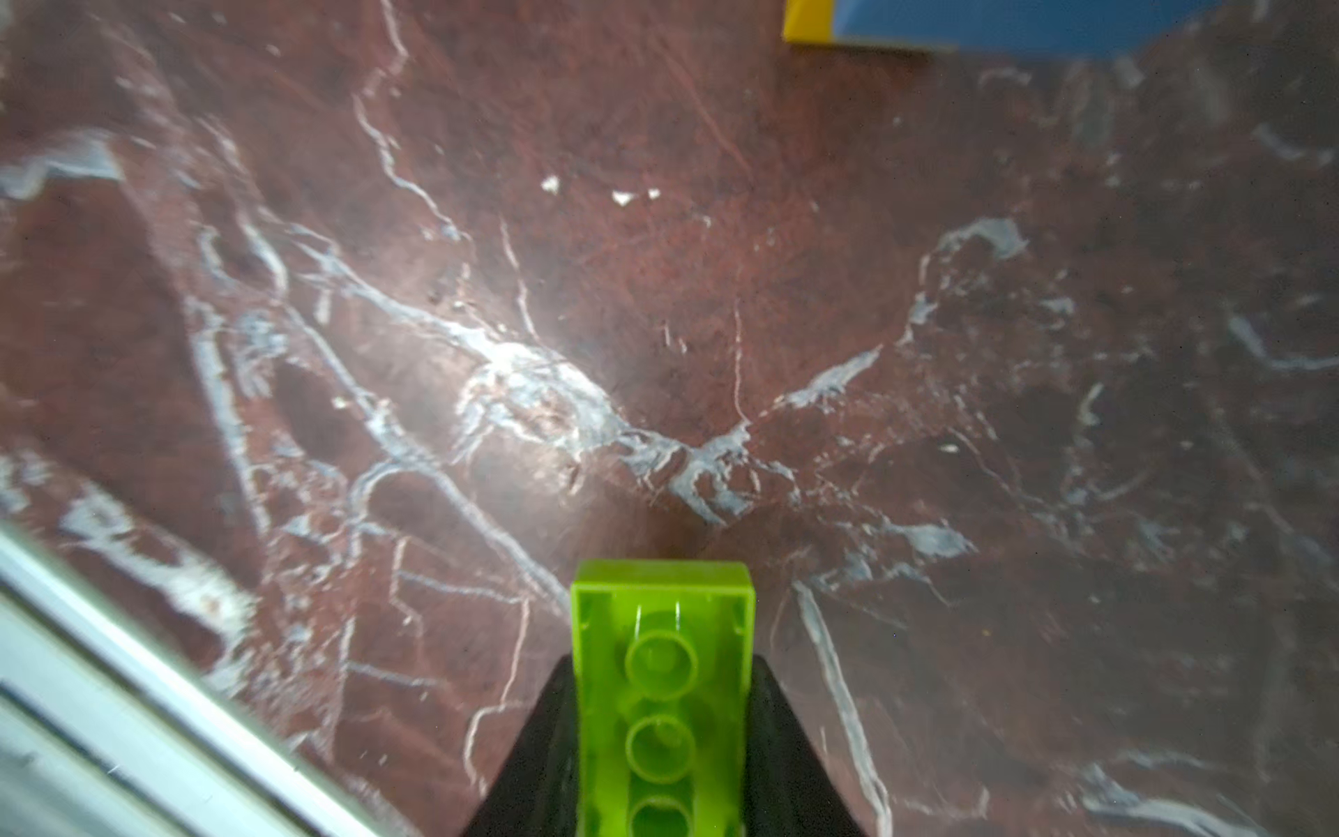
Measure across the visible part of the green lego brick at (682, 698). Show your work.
Physical span: about 3.0 cm
Edge pixels: (578, 698), (747, 698)
Span in pixels = 747 - 578 = 169 px
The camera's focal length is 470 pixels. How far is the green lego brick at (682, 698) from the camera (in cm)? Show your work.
Distance from the camera = focal length * physical span / span in pixels = 470 * 3.0 / 169 = 8.3 cm
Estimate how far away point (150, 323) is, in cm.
11.1
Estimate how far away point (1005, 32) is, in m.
0.088
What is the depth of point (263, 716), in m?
0.135
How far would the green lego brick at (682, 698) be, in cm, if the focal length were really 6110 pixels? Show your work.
Distance from the camera = focal length * physical span / span in pixels = 6110 * 3.0 / 169 = 108.5 cm
